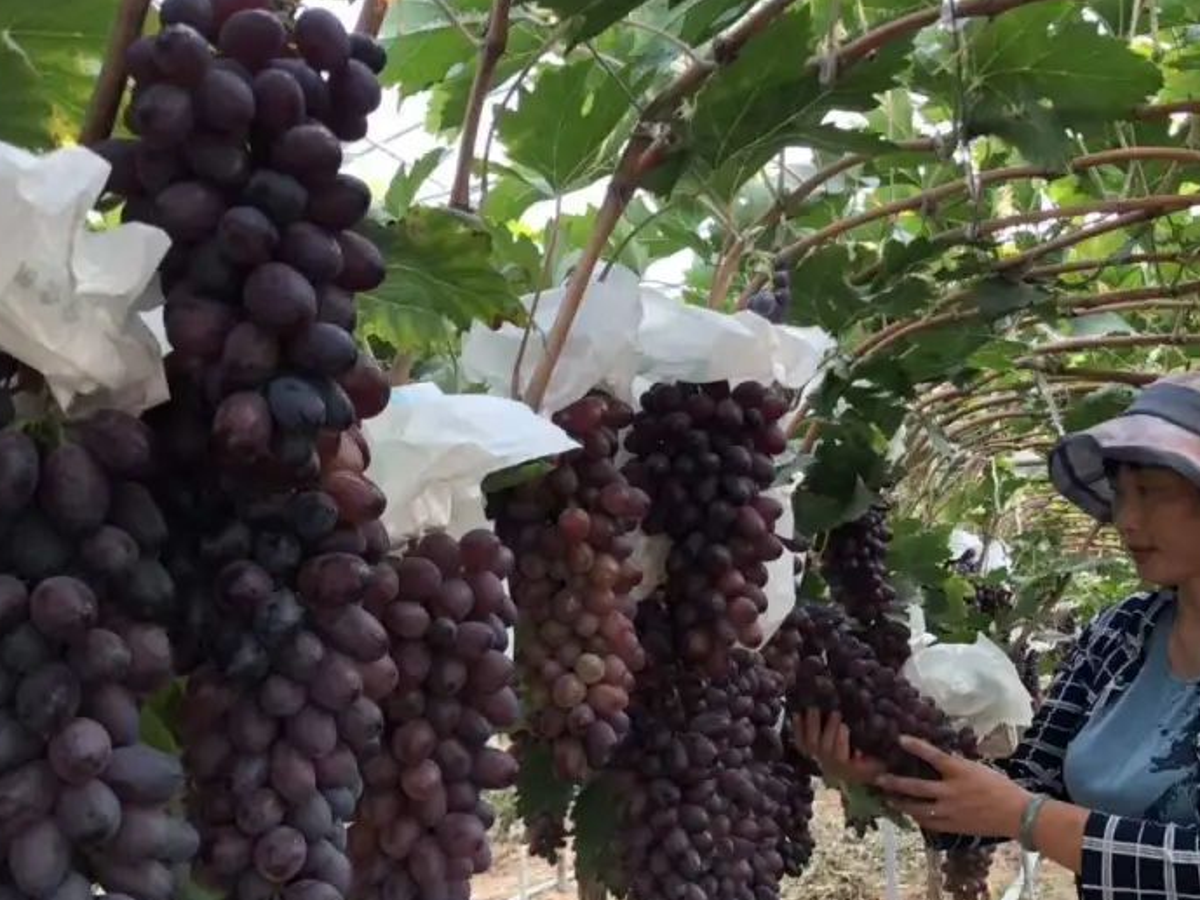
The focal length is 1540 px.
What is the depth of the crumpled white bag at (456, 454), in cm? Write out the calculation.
Endpoints: (367, 446), (575, 446)
Real size ~ 14.5 cm
Size in pixels = 575 - 367 = 208 px
Distance from the camera = focal length * real size / size in pixels = 1540 * 14.5 / 208 = 107.4 cm
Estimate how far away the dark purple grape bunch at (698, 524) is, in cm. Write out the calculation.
Endpoints: (709, 384), (709, 671)
Real size ~ 30.1 cm
Size in pixels = 671 - 384 = 287 px
Distance from the camera = focal length * real size / size in pixels = 1540 * 30.1 / 287 = 161.5 cm
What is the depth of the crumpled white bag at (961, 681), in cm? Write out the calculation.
Endpoints: (918, 646), (1018, 737)
Real size ~ 31.2 cm
Size in pixels = sqrt((1018 - 918)**2 + (737 - 646)**2) = 135 px
Distance from the camera = focal length * real size / size in pixels = 1540 * 31.2 / 135 = 355.9 cm
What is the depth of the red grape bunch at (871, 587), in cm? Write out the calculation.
Endpoints: (870, 508), (900, 668)
Real size ~ 29.0 cm
Size in pixels = sqrt((900 - 870)**2 + (668 - 508)**2) = 163 px
Distance from the camera = focal length * real size / size in pixels = 1540 * 29.0 / 163 = 274.0 cm
